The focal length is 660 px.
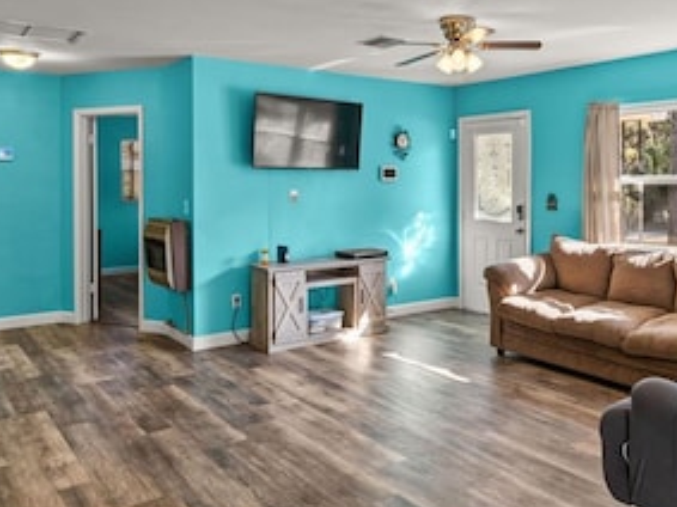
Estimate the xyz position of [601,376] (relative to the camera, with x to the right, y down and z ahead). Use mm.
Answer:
(1872, 862, 4566)

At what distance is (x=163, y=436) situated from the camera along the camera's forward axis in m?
4.20

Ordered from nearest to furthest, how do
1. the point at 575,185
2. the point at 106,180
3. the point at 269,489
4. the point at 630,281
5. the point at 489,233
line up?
1. the point at 269,489
2. the point at 630,281
3. the point at 575,185
4. the point at 489,233
5. the point at 106,180

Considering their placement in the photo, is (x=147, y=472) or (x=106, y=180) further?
(x=106, y=180)

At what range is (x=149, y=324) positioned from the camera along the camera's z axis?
684 centimetres

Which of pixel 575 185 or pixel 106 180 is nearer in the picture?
pixel 575 185

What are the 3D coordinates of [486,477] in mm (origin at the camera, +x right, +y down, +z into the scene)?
(760, 1086, 3364)

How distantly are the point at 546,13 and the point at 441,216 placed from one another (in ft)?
12.0

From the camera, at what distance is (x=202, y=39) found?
201 inches

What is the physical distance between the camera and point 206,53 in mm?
5730

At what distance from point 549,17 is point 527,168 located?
2.57m

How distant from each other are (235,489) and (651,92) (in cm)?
430

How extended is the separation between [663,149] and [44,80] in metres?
5.94

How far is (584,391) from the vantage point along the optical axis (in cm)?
451

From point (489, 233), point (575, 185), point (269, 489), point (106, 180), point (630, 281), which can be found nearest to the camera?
point (269, 489)

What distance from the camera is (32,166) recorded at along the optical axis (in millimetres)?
7067

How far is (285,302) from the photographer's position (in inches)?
236

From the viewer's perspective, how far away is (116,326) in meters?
7.14

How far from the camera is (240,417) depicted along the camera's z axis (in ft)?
14.5

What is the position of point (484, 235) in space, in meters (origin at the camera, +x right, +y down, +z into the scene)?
(1.62, -0.21, 7.09)

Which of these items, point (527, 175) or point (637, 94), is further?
point (527, 175)

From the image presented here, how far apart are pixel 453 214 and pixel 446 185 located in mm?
342

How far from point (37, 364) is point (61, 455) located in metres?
2.03
